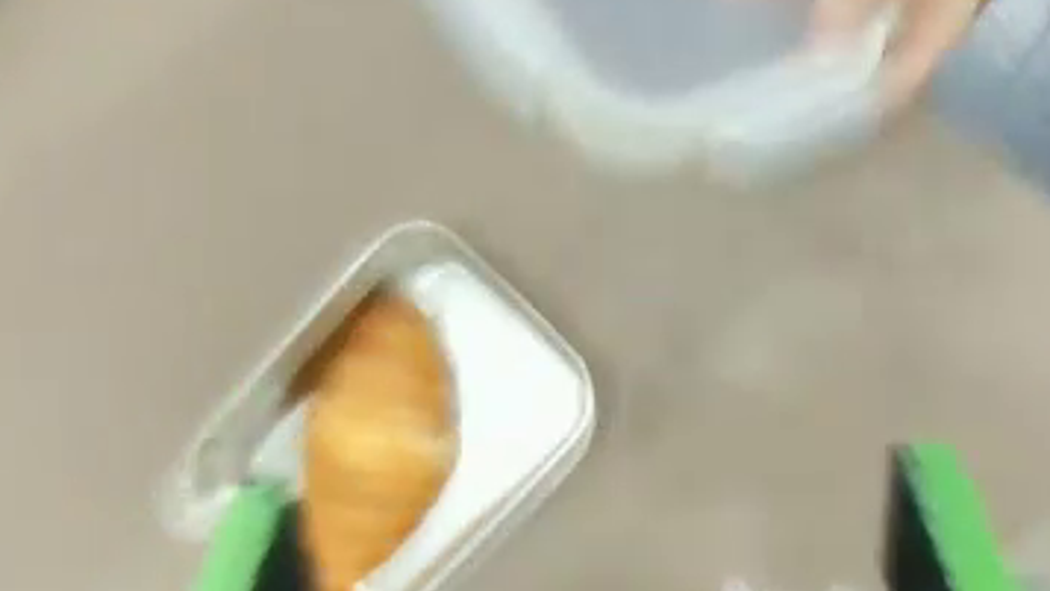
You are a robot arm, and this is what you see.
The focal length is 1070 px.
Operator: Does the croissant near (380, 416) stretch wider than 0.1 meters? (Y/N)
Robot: N
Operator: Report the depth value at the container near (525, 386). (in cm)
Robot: 50.6 centimeters
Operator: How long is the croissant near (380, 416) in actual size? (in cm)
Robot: 13.0 centimeters
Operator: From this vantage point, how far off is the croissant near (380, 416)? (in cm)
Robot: 47.2 centimeters
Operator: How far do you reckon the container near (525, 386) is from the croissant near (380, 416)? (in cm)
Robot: 7.2 centimeters
